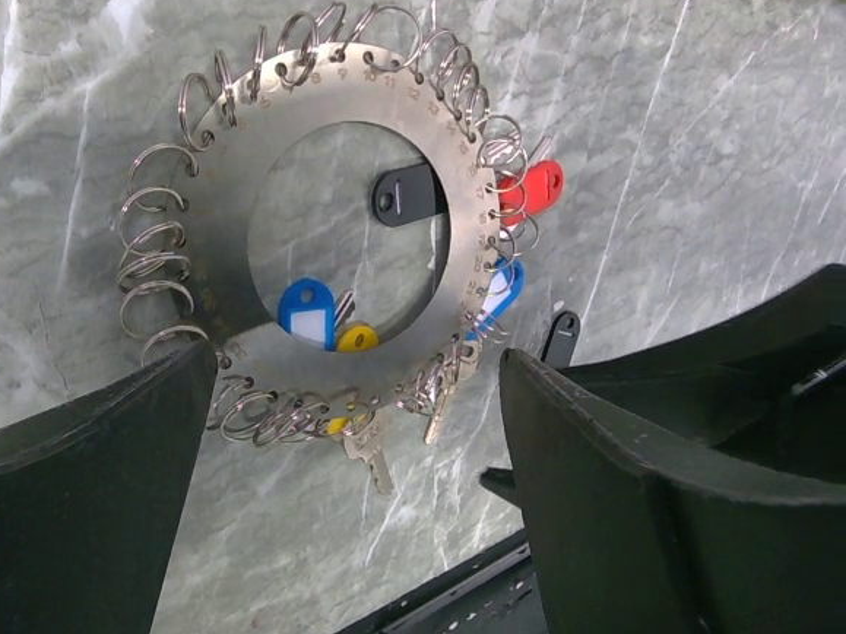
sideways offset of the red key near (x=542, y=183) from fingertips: right: 8 cm
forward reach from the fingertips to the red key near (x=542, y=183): 13 cm
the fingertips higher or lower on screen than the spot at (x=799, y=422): higher
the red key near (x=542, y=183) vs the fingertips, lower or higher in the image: higher
